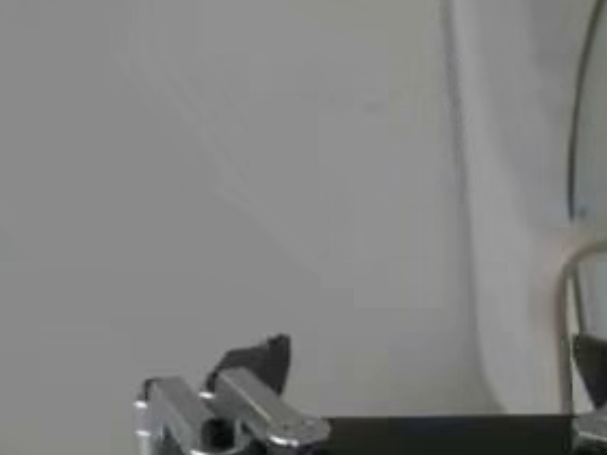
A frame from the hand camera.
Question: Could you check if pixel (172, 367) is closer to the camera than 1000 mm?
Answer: yes

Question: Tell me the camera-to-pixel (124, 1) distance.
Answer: Maybe 565 mm.

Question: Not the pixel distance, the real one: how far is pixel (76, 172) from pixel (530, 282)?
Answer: About 369 mm.

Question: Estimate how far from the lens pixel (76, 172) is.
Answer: The camera is 600 mm from pixel (76, 172).

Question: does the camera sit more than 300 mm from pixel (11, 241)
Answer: yes

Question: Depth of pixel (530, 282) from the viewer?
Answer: 444 mm.

